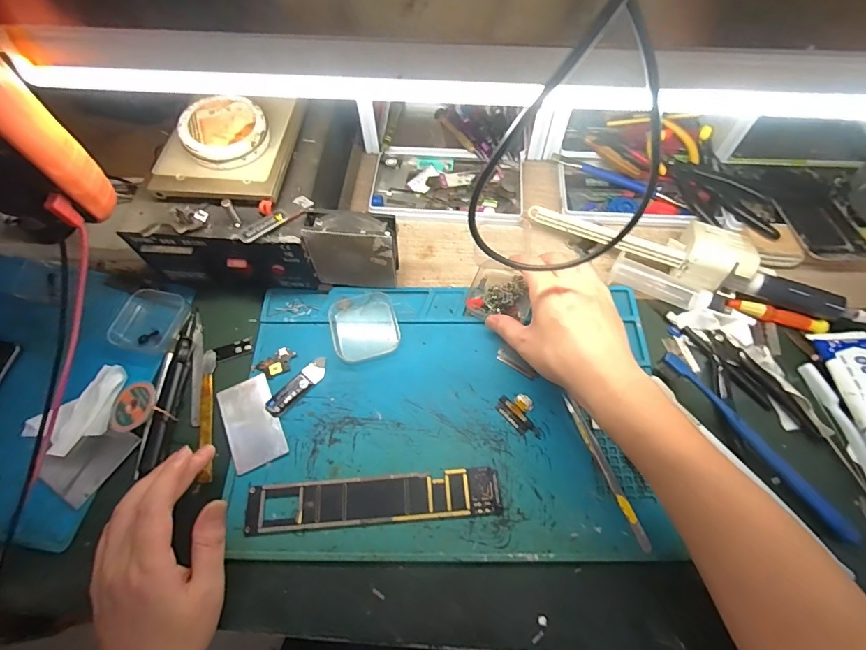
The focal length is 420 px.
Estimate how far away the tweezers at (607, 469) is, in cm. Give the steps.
Opposite edges: (566, 393), (648, 553)
Actual size across the line of sight ≈ 15.0 cm
Apparent size = √((648 - 566)² + (553 - 393)²) = 180 px
Depth = focal length · actual size / apparent size = 420 · 15.0 / 180 = 35.0 cm
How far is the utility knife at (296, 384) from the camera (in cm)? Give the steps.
Opposite edges: (267, 411), (325, 361)
Actual size across the line of sight ≈ 7.1 cm
Apparent size = √((325 - 267)² + (411 - 361)²) = 77 px
Depth = focal length · actual size / apparent size = 420 · 7.1 / 77 = 38.7 cm
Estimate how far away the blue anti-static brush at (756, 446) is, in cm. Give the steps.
Opposite edges: (666, 353), (858, 545)
Actual size across the line of sight ≈ 22.9 cm
Apparent size = √((858 - 666)² + (545 - 353)²) = 272 px
Depth = focal length · actual size / apparent size = 420 · 22.9 / 272 = 35.4 cm
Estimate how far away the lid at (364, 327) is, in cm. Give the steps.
Opposite edges: (331, 336), (397, 320)
Actual size across the line of sight ≈ 6.7 cm
Apparent size = √((397 - 331)² + (336 - 320)²) = 68 px
Depth = focal length · actual size / apparent size = 420 · 6.7 / 68 = 41.4 cm
